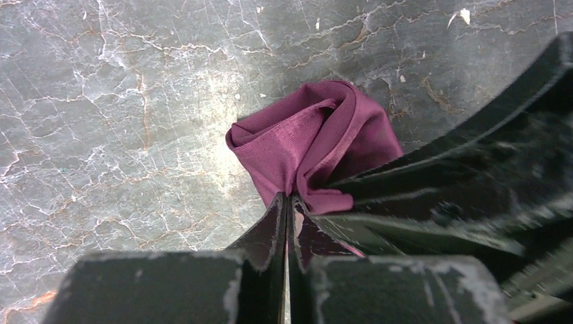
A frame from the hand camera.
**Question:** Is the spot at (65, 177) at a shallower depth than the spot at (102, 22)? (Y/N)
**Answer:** N

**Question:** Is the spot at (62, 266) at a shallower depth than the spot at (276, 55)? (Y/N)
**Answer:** N

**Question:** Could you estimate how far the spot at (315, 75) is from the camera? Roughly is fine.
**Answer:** roughly 6 inches

